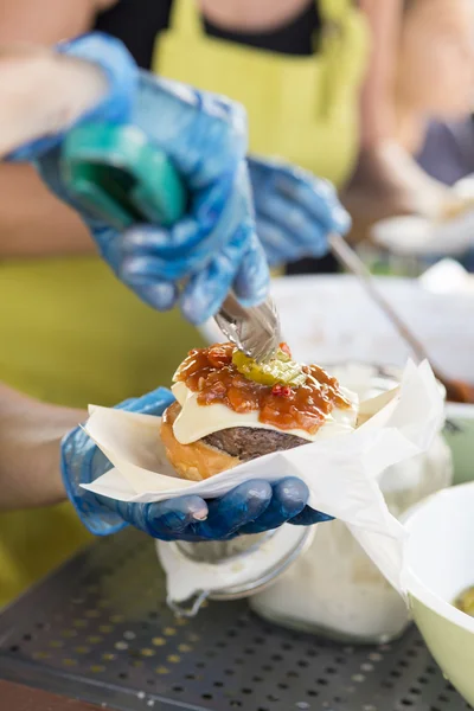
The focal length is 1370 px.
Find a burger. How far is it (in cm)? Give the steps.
Position in the image: (249, 408)
Endpoints: (161, 422), (353, 394)
Size in the image = sqrt((353 - 161)^2 + (422 - 394)^2) = 194 px
Real size: about 10.5 cm
Depth = focal length * real size / size in the image = 1370 * 10.5 / 194 = 74.1 cm
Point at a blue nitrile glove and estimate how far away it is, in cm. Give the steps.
Position in the image: (204, 175)
Endpoints: (104, 36), (221, 301)
Size in the image = sqrt((221 - 104)^2 + (301 - 36)^2) = 290 px
Real size: about 16.7 cm
Depth = focal length * real size / size in the image = 1370 * 16.7 / 290 = 78.9 cm
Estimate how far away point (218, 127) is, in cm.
78.0
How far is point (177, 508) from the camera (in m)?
0.693
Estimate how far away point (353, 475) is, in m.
0.686
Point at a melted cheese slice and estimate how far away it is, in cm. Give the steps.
Position in the image: (229, 418)
Endpoints: (177, 418), (354, 421)
Size in the image = sqrt((354 - 177)^2 + (421 - 418)^2) = 177 px
Real size: about 9.6 cm
Depth = focal length * real size / size in the image = 1370 * 9.6 / 177 = 74.3 cm
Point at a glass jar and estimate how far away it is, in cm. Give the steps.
Position in the image: (340, 559)
Endpoints: (321, 633), (397, 372)
Size in the image = sqrt((397 - 321)^2 + (633 - 372)^2) = 272 px
Real size: about 15.9 cm
Depth = focal length * real size / size in the image = 1370 * 15.9 / 272 = 80.1 cm
